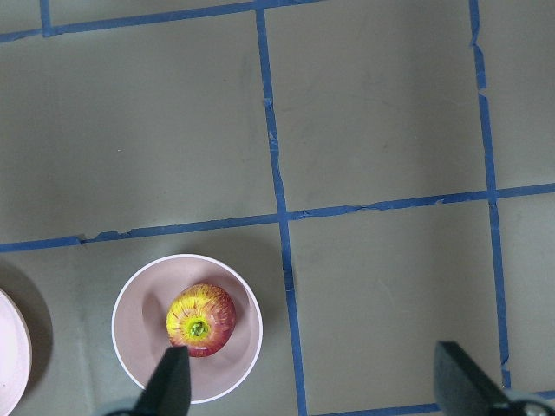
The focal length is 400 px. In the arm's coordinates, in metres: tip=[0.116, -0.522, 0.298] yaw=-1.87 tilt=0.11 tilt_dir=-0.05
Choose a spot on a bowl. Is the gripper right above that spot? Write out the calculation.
Bowl: pixel (140, 335)
Going straight down, the gripper lands at: (298, 262)
Offset right in the picture: about -0.172 m
Offset up in the picture: about -0.073 m
Picture right, in the arm's axes = (cos(yaw), sin(yaw)) = (cos(-1.87), sin(-1.87)) = (-0.295, -0.956)
Picture up, in the arm's axes = (-sin(yaw), cos(yaw)) = (0.956, -0.295)
Move = offset right * picture right + offset up * picture up = -0.172 * (-0.295, -0.956) + (-0.073) * (0.956, -0.295) = (-0.019, 0.186) m
Goal = tip + move = (0.116, -0.522) + (-0.019, 0.186) = (0.097, -0.336) m
Length of the move = sqrt((-0.019)^2 + 0.186^2) = 0.187 m
Lined up (within 0.02 m)? 0.187 >= 0.02, so no
